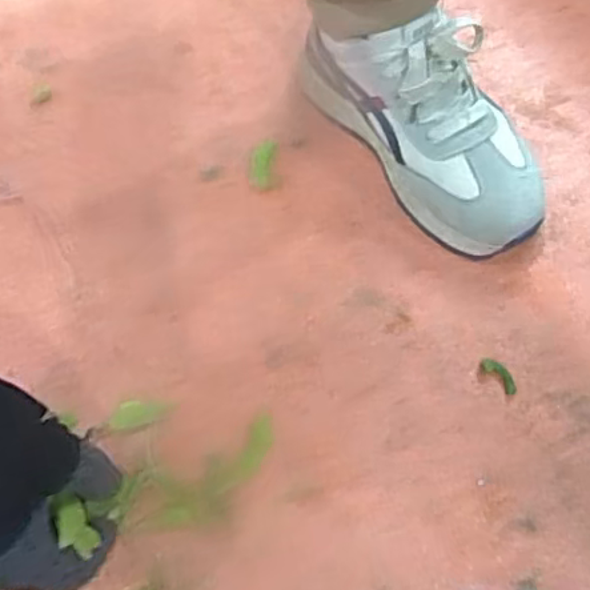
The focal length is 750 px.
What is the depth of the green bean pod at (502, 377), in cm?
47.3
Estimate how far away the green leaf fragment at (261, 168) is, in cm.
56.6
